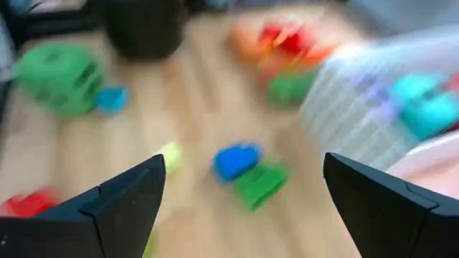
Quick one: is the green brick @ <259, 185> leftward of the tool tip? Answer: Nope
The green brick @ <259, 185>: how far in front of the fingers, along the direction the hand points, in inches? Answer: About 5.5 in
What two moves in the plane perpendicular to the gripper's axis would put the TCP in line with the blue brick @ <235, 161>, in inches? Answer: Left: 0.1 in, then down: 3.5 in
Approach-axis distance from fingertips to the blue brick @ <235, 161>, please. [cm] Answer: About 16.6 cm
